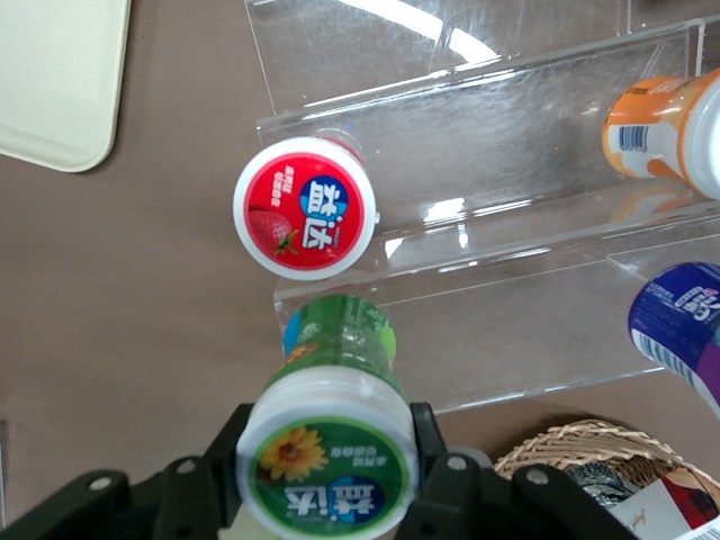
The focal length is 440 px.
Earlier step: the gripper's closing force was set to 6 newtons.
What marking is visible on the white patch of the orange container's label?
A barcode
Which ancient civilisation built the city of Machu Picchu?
The Inca civilisation
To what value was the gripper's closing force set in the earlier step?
6 newtons
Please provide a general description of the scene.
A black gripper is positioned around a green container with a white-rimmed lid, above a brown surface. Clear plastic racks hold other colourful containers, including red, orange and purple ones. A pale tray lies in the upper left corner, and a woven basket with several items sits at the lower right.
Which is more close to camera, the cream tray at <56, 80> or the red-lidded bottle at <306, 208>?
The red-lidded bottle
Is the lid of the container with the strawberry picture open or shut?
Shut
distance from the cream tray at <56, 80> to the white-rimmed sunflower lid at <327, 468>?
About 33.4 cm
